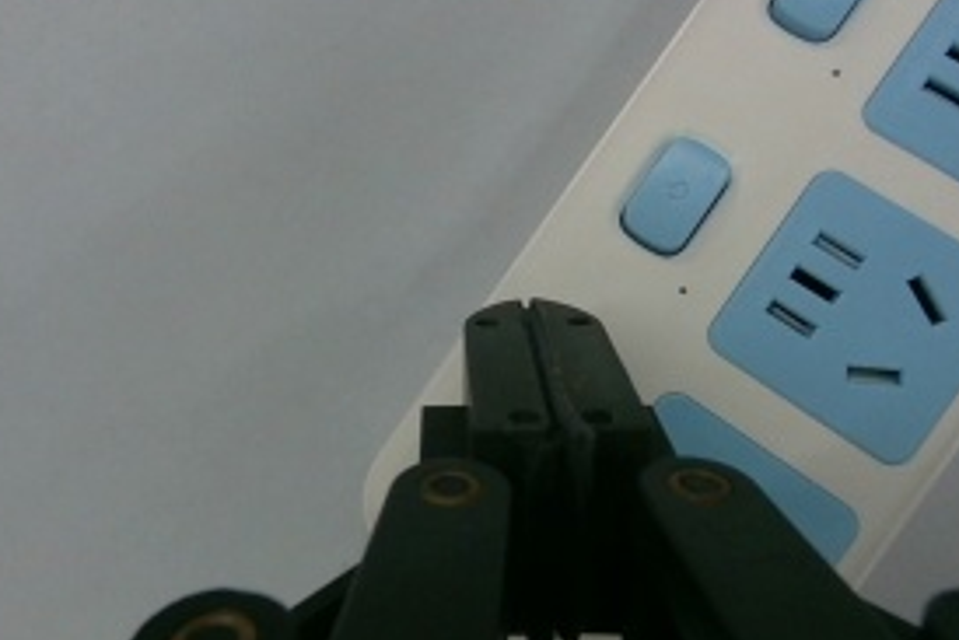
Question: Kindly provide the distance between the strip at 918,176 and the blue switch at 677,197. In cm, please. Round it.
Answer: 4

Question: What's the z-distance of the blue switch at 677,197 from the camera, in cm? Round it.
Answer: 12

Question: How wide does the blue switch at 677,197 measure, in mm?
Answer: 12

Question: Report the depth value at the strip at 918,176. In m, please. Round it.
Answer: 0.12

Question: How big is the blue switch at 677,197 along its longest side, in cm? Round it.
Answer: 2

